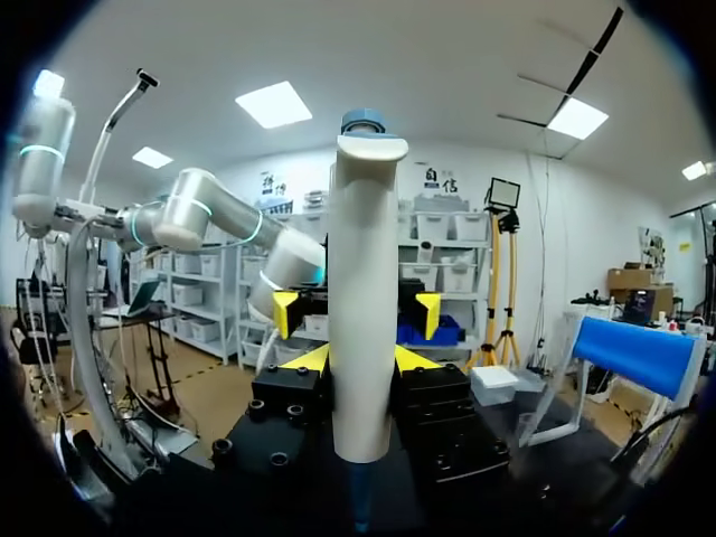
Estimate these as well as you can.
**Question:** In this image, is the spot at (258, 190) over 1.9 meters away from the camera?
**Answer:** Yes.

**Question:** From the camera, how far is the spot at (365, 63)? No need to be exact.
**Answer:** Approximately 1.3 meters.

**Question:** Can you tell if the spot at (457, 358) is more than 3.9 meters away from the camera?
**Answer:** No.

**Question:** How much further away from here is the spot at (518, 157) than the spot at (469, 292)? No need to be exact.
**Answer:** Approximately 0.4 meters.

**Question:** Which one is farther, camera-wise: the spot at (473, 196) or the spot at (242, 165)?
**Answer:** The spot at (242, 165).

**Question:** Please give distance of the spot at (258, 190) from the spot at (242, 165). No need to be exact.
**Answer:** Approximately 0.6 meters.

